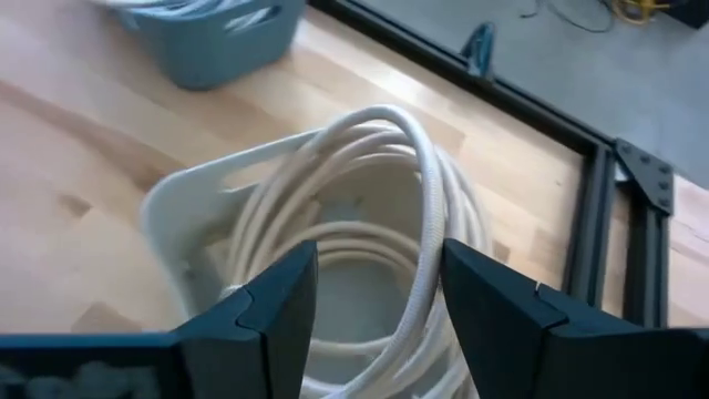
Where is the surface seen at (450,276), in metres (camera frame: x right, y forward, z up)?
(0.028, 0.105, -0.023)

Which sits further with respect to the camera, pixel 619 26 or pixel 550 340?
pixel 619 26

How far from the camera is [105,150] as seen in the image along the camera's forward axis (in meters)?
0.25

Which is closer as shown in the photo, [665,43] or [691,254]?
[691,254]

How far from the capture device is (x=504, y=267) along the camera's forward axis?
0.288 ft

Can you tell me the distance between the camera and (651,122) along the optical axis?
1.75m

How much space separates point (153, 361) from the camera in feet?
0.11

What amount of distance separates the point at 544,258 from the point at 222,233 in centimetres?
24.8

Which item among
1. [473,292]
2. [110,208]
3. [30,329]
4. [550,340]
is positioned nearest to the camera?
[550,340]

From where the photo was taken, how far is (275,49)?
0.997ft

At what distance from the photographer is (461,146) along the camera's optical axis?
32.6cm

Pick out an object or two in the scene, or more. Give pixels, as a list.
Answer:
- beige cable coil (377, 239)

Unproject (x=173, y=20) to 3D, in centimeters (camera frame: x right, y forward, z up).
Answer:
(-11.1, 22.0, 11.0)

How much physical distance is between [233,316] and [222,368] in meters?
0.02

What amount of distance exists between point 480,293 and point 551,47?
218.0 centimetres

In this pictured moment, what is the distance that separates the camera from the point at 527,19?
6.286 feet

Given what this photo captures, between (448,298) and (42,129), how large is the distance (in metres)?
0.29

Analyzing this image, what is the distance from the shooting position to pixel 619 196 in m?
0.33
